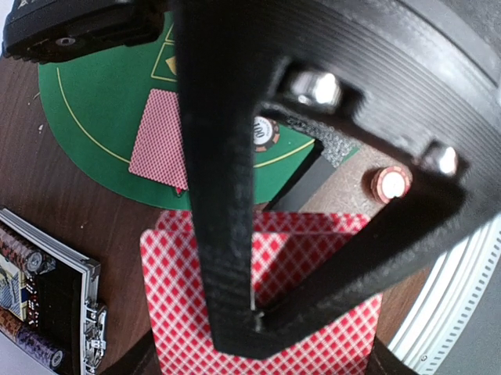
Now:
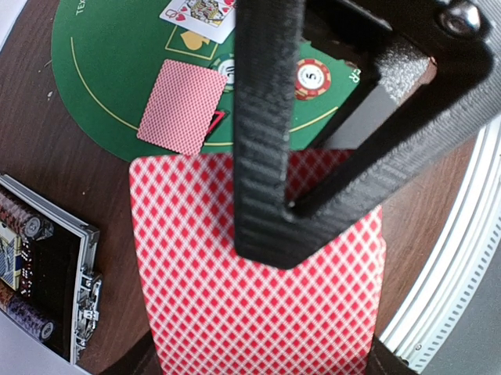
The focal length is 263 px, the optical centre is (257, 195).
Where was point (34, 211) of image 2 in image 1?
[34, 247]
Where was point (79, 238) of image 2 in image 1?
[80, 274]
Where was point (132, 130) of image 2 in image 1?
[124, 163]
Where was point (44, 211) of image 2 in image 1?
[44, 247]
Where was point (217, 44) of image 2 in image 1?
hidden
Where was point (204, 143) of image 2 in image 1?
hidden
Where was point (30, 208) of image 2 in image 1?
[30, 244]
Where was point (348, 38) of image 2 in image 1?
moved
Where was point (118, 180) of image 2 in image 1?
[114, 214]
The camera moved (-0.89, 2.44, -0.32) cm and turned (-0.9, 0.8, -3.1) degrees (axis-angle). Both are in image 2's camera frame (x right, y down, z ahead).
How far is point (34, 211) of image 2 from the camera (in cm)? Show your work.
Match in image 1: (34, 247)
Lens distortion: too large to triangulate
Depth by eye ≈ 23.0 cm
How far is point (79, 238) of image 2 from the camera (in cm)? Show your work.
Match in image 1: (80, 274)
Lens distortion: too large to triangulate
Depth by eye ≈ 22.6 cm
